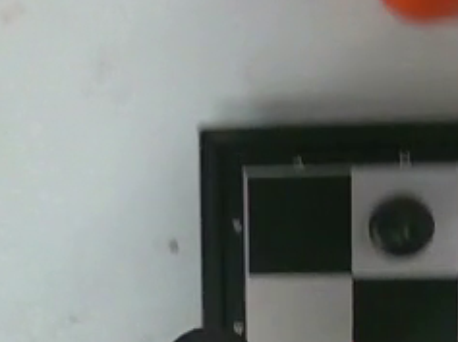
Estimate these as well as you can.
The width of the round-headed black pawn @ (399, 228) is 2.1 cm.
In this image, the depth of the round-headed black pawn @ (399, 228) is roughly 24.8 cm.
